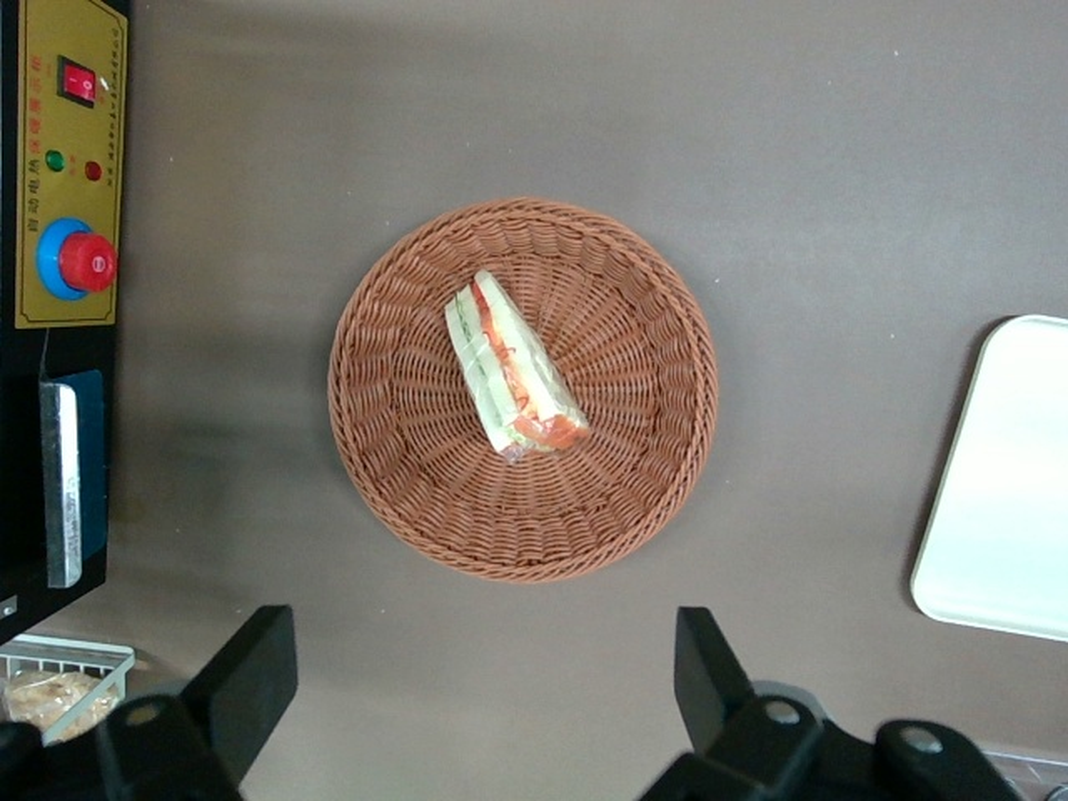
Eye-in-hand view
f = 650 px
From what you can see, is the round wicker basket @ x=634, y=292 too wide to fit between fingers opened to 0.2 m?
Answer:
yes
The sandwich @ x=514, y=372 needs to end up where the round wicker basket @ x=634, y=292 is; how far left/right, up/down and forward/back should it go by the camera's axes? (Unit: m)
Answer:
0.090 to the right, 0.065 up, 0.063 forward
